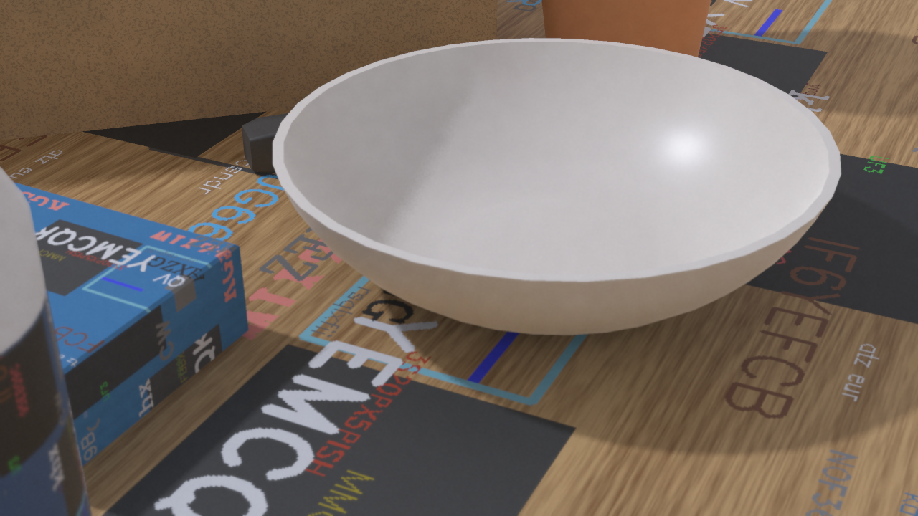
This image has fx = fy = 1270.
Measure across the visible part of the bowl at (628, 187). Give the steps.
True size ≈ 14.0 cm
Opposite edges: (279, 179), (834, 193)
Size in pixels = √((834 - 279)² + (193 - 179)²) = 555 px
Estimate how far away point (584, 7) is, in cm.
46.0
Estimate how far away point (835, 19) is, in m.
0.54
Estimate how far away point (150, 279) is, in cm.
30.8
